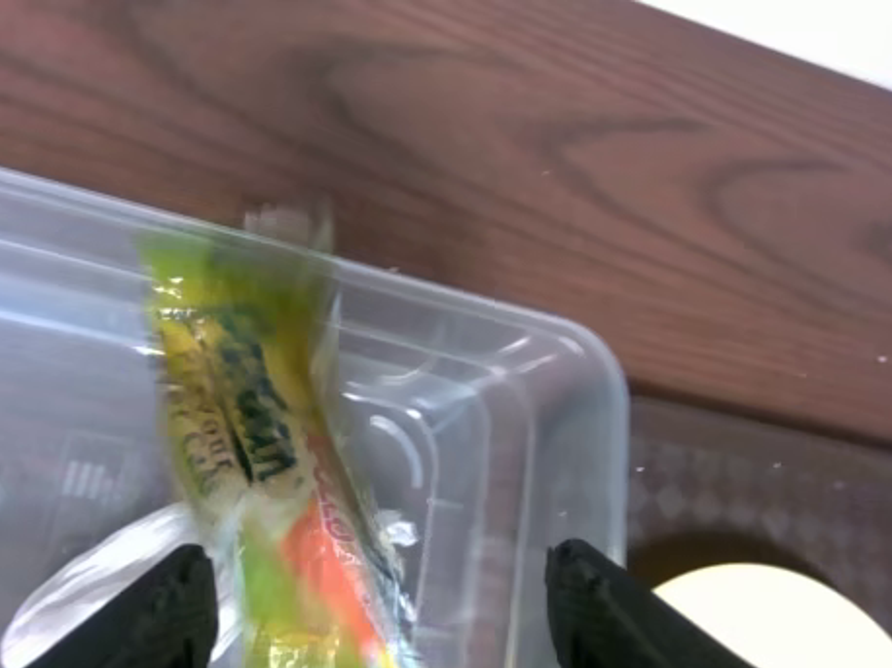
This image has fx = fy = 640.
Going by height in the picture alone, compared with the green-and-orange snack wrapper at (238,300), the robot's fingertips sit lower.
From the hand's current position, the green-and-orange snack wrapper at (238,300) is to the left.
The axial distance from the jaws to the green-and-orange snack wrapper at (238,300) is 0.076 meters.
